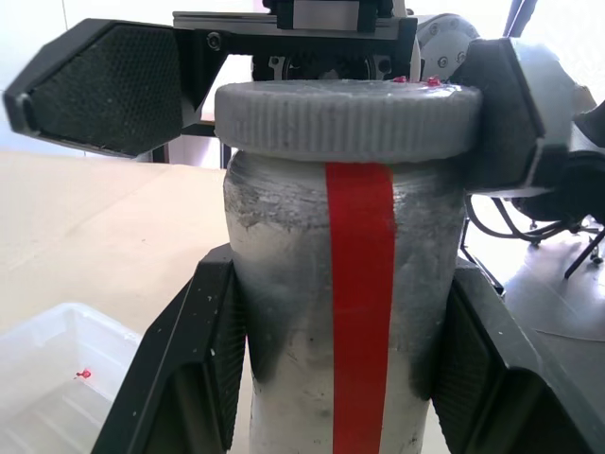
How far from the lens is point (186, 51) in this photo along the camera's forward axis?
103mm

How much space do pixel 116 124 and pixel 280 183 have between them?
0.043m

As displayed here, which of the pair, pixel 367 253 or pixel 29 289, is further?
pixel 29 289

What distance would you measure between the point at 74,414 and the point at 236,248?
0.722ft

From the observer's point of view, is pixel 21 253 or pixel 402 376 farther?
pixel 21 253

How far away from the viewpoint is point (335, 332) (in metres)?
0.065

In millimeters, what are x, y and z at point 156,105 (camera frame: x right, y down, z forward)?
(-37, -31, 93)

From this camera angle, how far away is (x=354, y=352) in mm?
67

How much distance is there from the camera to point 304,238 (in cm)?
6.1

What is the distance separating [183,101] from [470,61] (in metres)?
0.077

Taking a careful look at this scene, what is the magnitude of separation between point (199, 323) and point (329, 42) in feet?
0.295

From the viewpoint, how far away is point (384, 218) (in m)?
0.059

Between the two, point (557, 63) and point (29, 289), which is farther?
point (29, 289)

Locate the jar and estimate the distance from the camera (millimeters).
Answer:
(332, 312), 64 millimeters

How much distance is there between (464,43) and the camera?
0.210 m

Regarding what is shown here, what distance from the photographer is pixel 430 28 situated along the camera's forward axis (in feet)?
0.664

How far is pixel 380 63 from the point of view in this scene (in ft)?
0.377

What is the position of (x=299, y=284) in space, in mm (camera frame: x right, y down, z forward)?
(-1, 10, 64)
